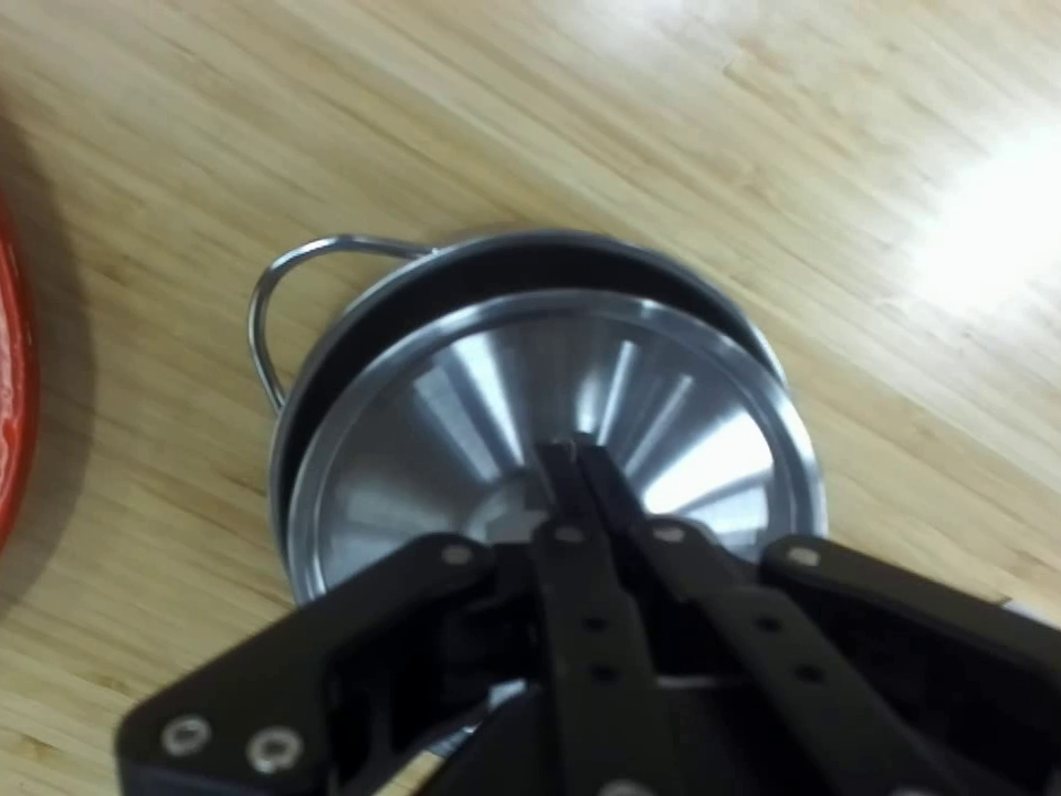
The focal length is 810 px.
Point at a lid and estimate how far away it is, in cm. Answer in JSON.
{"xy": [543, 366], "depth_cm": 17.2}
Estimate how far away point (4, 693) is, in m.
0.268
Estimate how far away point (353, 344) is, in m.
0.191
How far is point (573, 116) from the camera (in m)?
0.203
